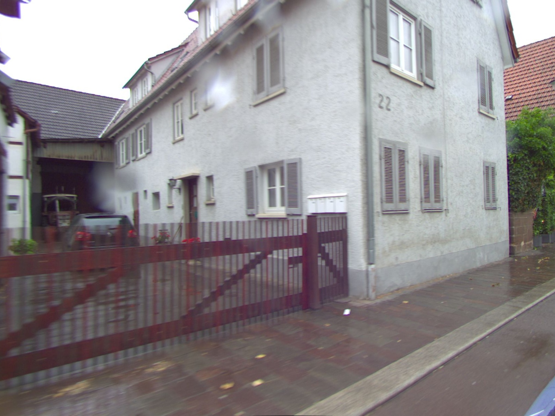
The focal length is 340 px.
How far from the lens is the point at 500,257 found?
30.7 feet

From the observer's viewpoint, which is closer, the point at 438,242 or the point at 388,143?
the point at 388,143

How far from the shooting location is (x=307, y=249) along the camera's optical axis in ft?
16.7

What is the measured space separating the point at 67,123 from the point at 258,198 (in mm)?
20540

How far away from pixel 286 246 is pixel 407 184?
293 centimetres

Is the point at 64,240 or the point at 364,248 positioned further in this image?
the point at 364,248

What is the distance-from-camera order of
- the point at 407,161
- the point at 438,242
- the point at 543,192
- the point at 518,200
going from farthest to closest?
the point at 543,192 > the point at 518,200 > the point at 438,242 > the point at 407,161

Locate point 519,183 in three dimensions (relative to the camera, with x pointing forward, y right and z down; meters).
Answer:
(10.23, 7.40, -0.73)

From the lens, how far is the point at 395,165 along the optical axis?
610 centimetres

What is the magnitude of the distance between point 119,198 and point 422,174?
16.3 metres

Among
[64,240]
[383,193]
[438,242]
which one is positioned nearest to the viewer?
[64,240]

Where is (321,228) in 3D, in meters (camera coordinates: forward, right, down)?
(6.13, 0.79, 0.36)

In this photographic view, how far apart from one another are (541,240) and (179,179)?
13443 mm

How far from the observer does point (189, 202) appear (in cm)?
1145

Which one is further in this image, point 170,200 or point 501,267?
point 170,200

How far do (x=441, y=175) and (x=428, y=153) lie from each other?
70 centimetres

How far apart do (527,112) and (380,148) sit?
8.36m

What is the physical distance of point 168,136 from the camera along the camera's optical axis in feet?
41.0

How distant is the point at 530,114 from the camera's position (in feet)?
35.5

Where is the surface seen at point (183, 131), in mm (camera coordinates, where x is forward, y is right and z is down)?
(11417, -3077, -2404)

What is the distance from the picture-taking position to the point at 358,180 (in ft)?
18.3

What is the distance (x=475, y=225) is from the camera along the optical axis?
27.2 ft

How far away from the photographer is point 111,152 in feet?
62.1
